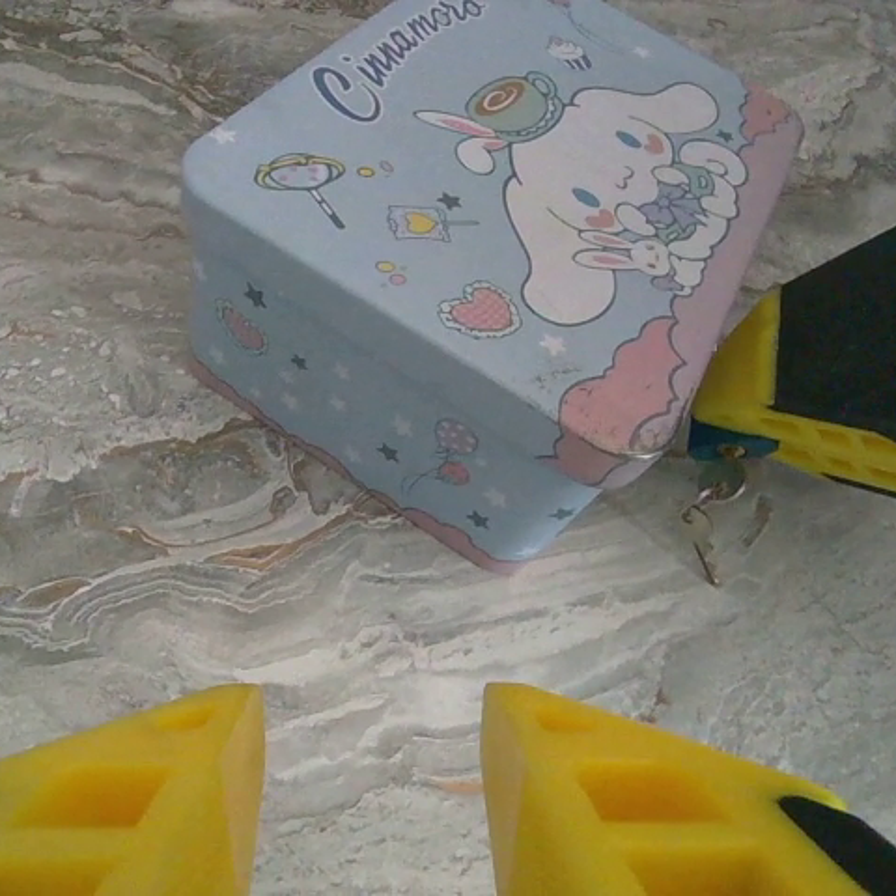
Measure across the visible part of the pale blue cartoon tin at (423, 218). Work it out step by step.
Physical size ≈ 12.7 cm
Edges: (235, 116), (702, 371)
Size in pixels = √((702 - 235)² + (371 - 116)²) = 532 px
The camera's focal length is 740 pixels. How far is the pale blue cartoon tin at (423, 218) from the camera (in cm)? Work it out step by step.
Depth = focal length · physical size / size in pixels = 740 · 12.7 / 532 = 17.7 cm
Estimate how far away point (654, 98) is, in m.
0.22
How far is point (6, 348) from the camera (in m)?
0.22
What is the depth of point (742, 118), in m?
0.23
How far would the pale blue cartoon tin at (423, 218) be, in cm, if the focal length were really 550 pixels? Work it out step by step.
Depth = focal length · physical size / size in pixels = 550 · 12.7 / 532 = 13.1 cm
